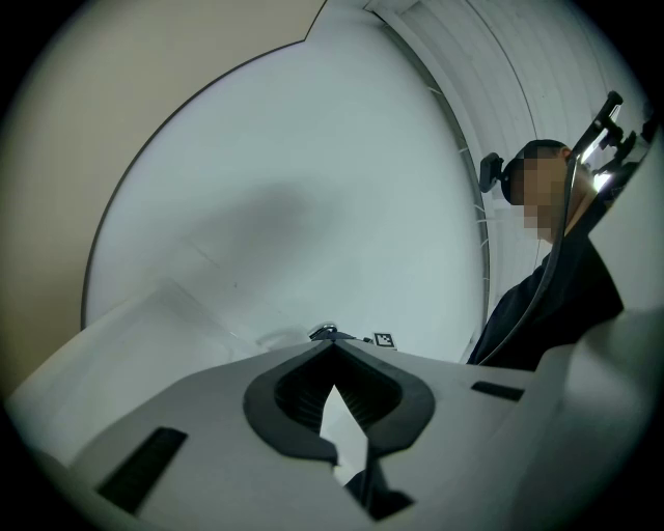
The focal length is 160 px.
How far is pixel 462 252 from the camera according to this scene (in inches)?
44.15

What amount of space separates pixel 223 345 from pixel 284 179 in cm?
52.5

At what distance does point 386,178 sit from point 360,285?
0.472m

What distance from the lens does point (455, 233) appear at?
101.3cm

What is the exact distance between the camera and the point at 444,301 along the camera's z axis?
1.056 m

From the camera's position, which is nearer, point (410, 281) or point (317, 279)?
point (317, 279)

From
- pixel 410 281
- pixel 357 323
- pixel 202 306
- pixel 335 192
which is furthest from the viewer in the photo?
pixel 410 281

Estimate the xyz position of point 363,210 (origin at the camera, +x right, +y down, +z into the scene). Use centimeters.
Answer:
(12.1, -21.0, 57.5)

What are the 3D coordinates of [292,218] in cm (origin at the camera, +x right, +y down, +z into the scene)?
(-12.1, -14.2, 45.9)

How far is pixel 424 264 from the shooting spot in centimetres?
83.1

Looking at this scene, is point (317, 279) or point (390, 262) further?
point (390, 262)

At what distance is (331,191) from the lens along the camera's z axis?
504 millimetres

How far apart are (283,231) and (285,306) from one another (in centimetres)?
23.9

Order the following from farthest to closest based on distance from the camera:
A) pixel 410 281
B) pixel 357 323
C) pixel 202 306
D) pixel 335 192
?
pixel 410 281
pixel 357 323
pixel 335 192
pixel 202 306

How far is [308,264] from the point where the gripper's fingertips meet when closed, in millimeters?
410

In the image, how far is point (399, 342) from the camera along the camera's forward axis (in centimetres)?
83.5

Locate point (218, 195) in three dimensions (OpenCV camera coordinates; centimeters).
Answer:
(-30.9, -18.9, 35.2)

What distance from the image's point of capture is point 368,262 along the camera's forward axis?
0.624 meters

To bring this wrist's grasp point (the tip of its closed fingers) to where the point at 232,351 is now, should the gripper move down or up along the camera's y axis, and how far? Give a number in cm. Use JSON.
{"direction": "down", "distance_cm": 20.4}

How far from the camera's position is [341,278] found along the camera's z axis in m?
0.574

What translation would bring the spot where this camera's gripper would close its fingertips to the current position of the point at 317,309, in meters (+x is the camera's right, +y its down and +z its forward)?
(-0.058, 0.108, 0.439)

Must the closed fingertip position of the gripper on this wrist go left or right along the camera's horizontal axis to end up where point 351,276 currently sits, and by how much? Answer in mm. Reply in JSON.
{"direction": "right", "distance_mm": 66}

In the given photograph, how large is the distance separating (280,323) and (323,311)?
157mm

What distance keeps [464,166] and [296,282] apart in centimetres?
172.3

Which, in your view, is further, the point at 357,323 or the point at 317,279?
the point at 357,323

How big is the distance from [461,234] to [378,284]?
3.329ft

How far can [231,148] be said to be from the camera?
13.36 inches
